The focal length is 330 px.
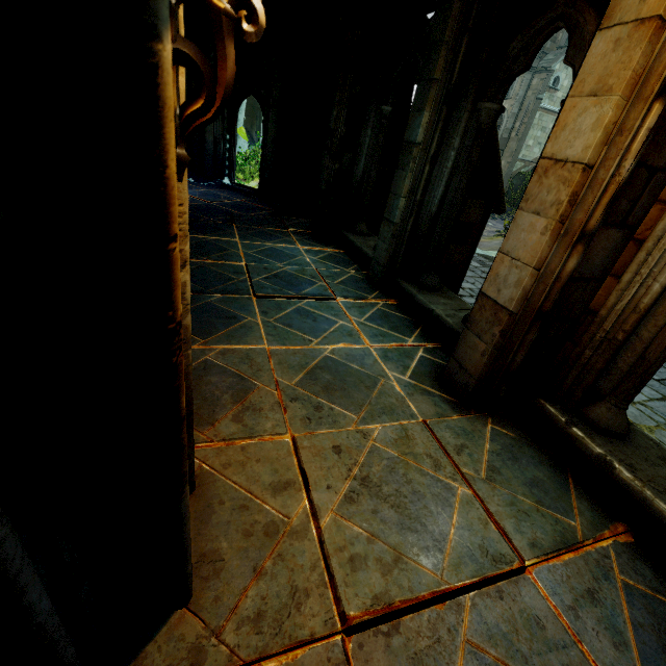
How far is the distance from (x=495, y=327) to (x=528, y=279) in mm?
435

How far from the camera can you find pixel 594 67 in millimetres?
1970

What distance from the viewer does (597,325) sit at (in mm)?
2416

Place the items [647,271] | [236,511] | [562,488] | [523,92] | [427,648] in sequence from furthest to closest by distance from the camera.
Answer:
[523,92] > [562,488] > [647,271] > [236,511] > [427,648]

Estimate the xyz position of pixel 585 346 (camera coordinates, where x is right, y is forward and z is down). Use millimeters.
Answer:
(1897, 2504, 98)

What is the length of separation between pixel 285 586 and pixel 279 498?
0.43 m

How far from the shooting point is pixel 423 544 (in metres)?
1.82

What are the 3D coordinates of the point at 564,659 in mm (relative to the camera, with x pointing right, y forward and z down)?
(1057, 1520, 1489)

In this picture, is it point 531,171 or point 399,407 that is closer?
point 399,407

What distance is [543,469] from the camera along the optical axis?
2.47 m

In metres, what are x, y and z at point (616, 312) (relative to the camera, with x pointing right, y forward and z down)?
(1.99, 2.34, -0.14)

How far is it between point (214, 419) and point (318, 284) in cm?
283

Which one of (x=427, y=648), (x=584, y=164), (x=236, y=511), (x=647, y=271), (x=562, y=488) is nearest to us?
(x=427, y=648)

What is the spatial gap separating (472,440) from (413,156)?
3394 mm

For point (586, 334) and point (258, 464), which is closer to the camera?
point (258, 464)

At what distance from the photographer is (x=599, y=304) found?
2.46 metres

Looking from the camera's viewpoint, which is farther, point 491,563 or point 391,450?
point 391,450

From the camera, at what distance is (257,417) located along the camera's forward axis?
7.81 ft

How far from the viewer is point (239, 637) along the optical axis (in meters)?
1.36

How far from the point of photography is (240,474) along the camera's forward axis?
6.54 feet

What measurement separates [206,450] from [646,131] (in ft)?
10.4

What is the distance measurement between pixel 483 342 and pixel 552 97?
4269cm

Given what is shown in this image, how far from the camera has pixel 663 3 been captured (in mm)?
1675
